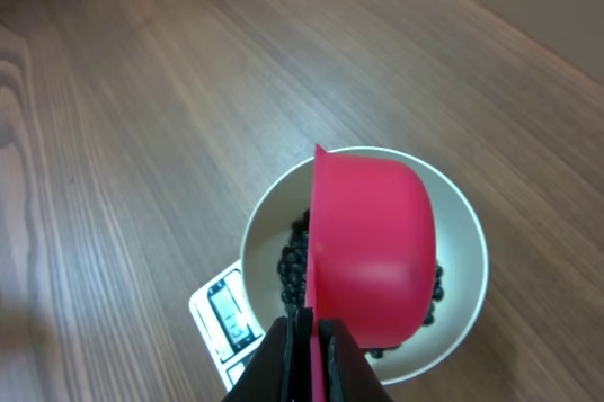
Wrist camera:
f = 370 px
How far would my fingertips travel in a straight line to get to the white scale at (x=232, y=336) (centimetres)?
26.1 cm.

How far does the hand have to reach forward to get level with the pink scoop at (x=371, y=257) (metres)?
0.039 m.

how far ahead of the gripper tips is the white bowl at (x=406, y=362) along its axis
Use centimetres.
10.0 cm.

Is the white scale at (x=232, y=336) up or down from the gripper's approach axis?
Down.

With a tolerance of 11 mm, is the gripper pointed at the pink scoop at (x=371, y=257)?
No.

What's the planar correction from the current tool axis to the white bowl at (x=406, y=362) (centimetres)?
6.1 cm right, 12.1 cm down.

